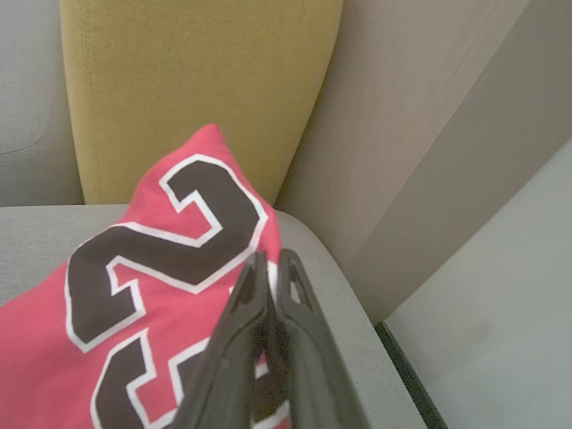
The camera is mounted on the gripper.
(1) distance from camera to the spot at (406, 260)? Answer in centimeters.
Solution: 50.2 centimeters
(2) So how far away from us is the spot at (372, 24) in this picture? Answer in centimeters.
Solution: 38.7 centimeters
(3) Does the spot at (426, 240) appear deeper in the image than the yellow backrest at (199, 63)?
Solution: yes
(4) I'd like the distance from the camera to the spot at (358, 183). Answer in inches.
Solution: 17.0 inches
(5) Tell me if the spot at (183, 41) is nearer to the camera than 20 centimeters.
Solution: no
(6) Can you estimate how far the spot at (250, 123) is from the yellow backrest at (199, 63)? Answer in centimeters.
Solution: 9.8 centimeters
